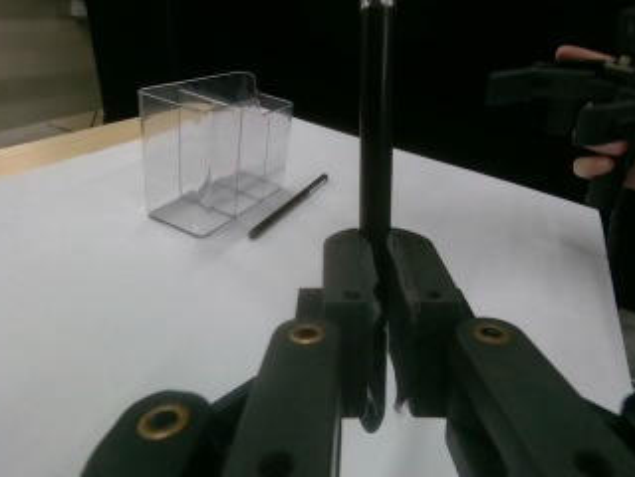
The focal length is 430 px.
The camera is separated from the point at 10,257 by 29 cm.
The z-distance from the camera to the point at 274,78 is 101 cm.
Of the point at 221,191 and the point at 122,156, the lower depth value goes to the point at 221,191.
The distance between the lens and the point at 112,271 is 29 cm.
